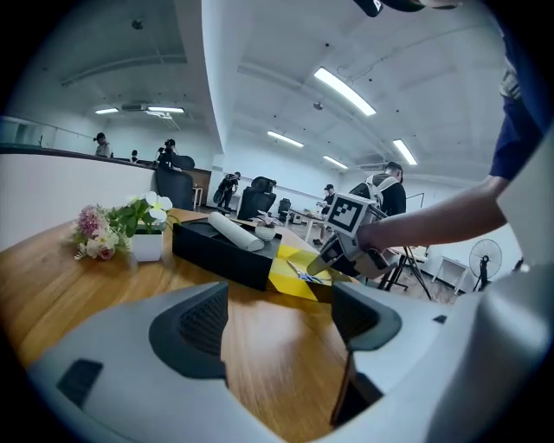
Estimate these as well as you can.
Input: How far apart are the spot at pixel 383,136 and the box at 289,270 in real space, point to point?
Output: roughly 4.6 m
Input: What is the depth value of the box at 289,270?
Output: It's 0.4 m away.
Input: What's the depth to the spot at pixel 277,155?
Output: Estimated at 4.8 m.
Input: Which is closer: the spot at pixel 278,122, the spot at pixel 383,136?
Output: That's the spot at pixel 383,136.
Input: What's the distance to the spot at pixel 330,326 from the camera position?
Output: I'd estimate 0.2 m.
Input: Tell me how far into the scene the spot at pixel 305,216 sits, measured from the camera.
Output: 2.8 m or so.
Input: Work out how far the spot at pixel 315,245 is from the camera's viewpoint.
Output: 3.3 m, roughly.
